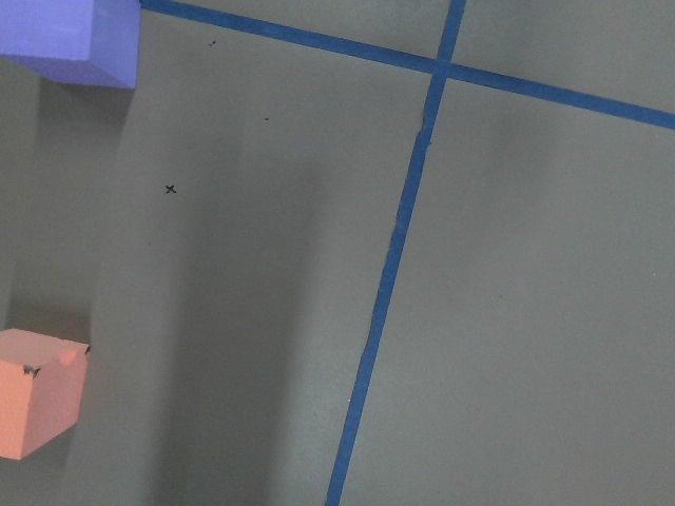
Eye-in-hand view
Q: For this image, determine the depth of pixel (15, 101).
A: 13.7 inches
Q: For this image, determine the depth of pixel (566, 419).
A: 13.6 inches
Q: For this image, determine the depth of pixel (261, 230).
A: 13.6 inches
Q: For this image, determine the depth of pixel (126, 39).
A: 12.8 inches
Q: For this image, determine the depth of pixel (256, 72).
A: 13.4 inches
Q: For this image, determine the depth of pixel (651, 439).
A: 13.6 inches
